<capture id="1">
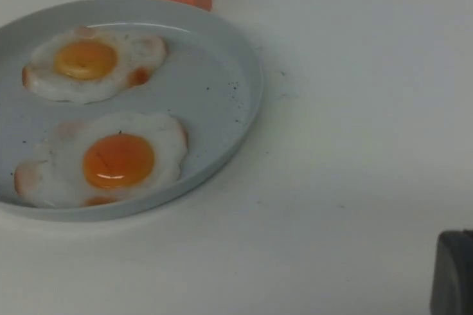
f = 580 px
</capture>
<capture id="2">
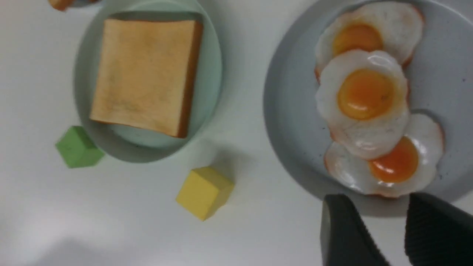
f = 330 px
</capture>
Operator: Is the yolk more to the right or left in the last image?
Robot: Right
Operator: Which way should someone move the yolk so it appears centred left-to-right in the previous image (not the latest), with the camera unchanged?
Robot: Right
